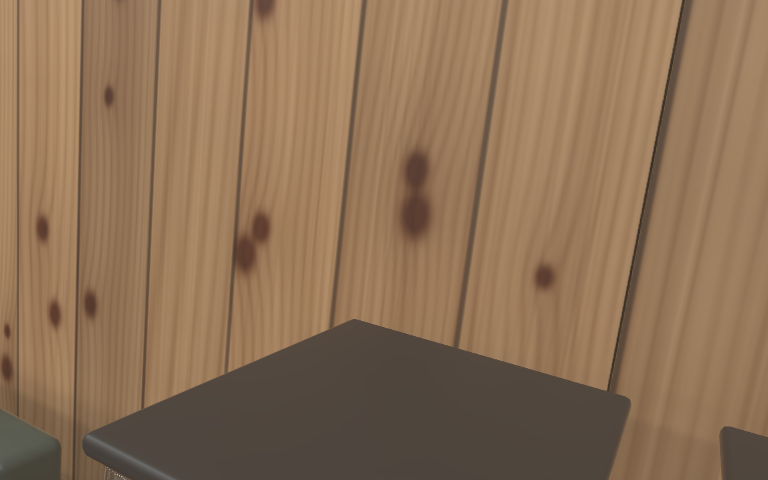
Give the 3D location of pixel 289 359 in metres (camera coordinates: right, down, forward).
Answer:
(-0.041, 0.051, 0.254)

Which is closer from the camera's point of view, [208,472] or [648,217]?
[208,472]

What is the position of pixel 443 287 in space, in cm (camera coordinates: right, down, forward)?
(4.1, 3.3, 40.4)

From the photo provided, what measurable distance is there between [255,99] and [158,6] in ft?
0.436

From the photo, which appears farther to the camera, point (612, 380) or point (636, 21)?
point (612, 380)

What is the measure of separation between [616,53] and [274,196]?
26.4 cm

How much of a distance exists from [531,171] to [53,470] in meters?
0.468

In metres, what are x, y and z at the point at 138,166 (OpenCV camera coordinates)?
(-0.223, -0.067, 0.535)

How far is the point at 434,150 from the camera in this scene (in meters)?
0.397

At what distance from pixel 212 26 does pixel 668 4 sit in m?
0.335

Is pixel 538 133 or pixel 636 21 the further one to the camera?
pixel 538 133

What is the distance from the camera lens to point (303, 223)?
17.89 inches

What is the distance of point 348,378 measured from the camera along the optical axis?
24.2 centimetres

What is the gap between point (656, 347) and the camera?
1.128 ft

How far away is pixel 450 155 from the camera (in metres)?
0.392

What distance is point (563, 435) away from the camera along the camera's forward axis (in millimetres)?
214

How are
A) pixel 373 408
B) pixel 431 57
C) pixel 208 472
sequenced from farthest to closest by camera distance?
pixel 431 57 → pixel 373 408 → pixel 208 472

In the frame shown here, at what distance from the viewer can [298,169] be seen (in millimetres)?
451

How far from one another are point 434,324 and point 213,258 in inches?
8.18

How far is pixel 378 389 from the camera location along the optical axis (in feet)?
0.769

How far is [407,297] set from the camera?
0.418m

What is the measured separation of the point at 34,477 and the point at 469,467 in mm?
460

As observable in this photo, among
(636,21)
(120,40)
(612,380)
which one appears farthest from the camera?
(120,40)
